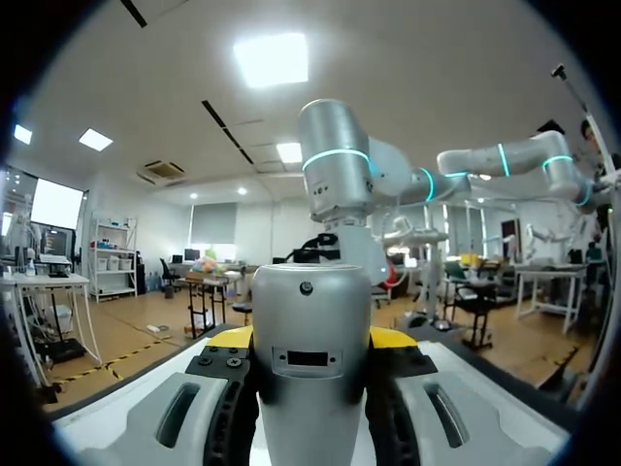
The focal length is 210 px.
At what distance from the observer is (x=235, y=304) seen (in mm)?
2203

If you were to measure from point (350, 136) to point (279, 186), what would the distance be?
14.364 feet

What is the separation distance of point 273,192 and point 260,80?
11.156 ft

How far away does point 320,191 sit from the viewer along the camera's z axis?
26.8 cm

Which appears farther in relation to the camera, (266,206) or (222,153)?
(266,206)

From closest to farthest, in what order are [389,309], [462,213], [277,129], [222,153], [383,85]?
[383,85], [277,129], [222,153], [389,309], [462,213]

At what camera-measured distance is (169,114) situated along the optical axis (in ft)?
5.498

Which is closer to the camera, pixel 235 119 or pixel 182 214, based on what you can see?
pixel 235 119

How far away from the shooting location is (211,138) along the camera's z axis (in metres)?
2.427

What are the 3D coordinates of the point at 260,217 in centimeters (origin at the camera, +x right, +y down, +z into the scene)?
(-140.4, -56.6, 513.6)

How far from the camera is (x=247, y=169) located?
3.625m

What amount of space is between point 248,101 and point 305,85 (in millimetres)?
654

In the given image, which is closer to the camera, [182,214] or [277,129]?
[277,129]

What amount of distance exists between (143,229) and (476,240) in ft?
27.449

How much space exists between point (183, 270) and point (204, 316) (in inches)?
157.31

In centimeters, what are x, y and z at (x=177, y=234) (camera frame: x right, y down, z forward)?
(-398.0, -16.0, 496.7)

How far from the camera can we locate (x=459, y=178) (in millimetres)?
485

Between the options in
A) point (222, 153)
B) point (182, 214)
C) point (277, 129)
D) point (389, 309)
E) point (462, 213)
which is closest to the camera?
point (277, 129)

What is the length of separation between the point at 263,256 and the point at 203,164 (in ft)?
8.827

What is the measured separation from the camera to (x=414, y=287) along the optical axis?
455.9 centimetres

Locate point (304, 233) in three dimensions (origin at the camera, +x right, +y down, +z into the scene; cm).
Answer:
(-27.4, -16.1, 511.2)

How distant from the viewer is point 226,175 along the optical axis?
12.431 ft

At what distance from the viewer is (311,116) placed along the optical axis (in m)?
0.274
